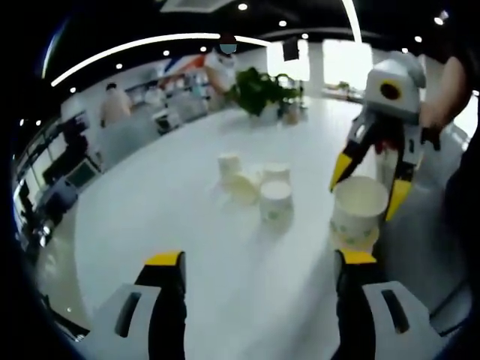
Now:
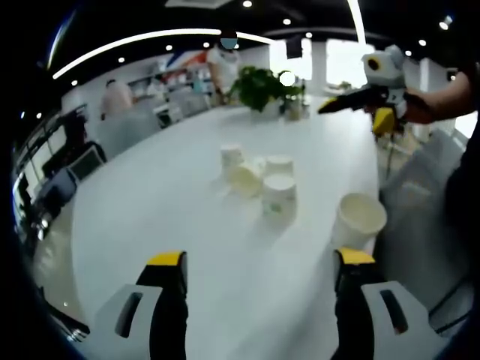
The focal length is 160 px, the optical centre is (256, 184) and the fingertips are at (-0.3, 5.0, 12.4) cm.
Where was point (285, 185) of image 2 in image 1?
[281, 195]
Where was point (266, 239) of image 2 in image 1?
[264, 246]
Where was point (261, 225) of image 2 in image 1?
[259, 232]
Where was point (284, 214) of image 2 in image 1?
[281, 221]
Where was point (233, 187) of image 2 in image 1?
[232, 195]
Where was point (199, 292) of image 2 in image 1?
[200, 295]
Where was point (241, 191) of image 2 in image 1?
[239, 198]
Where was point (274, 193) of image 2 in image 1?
[270, 203]
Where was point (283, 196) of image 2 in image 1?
[279, 204]
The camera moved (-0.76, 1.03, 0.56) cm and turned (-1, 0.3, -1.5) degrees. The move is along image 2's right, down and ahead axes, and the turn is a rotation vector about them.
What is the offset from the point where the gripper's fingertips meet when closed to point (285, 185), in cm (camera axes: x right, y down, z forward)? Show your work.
In image 1: (281, 195)
Lens distortion: small
Corrected for the turn = (281, 195) rotated by (1, -0.3, 1.5) degrees = (280, 193)
Parallax in y = 193 − 185 = 8 px, too small to triangulate
Depth ≈ 24.7 cm
Right of the camera = (x − centre x) × depth ÷ focal length = (285 − 256) × 24.7 ÷ 160 = 4.5 cm
Down from the camera = (y − centre y) × depth ÷ focal length = (185 − 184) × 24.7 ÷ 160 = 0.2 cm
Offset = (right, down, depth) − fingertips = (4.5, 0.2, 24.7) − (-0.3, 5.0, 12.4) = (4.8, -4.8, 12.3) cm
Is that point where the fingertips would close? no
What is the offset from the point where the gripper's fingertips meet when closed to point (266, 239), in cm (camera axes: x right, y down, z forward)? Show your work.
In image 1: (264, 246)
Lens distortion: small
Corrected for the turn = (264, 246) rotated by (1, -0.3, 1.5) degrees = (262, 243)
Parallax in x = 262 − 266 = -4 px, too small to triangulate
Depth ≈ 26.5 cm
Right of the camera ≈ 1.8 cm
Down from the camera ≈ 9.5 cm
Offset = (right, down, depth) − fingertips = (1.8, 9.5, 26.5) − (-0.3, 5.0, 12.4) = (2.1, 4.5, 14.1) cm
Is that point where the fingertips would close? no
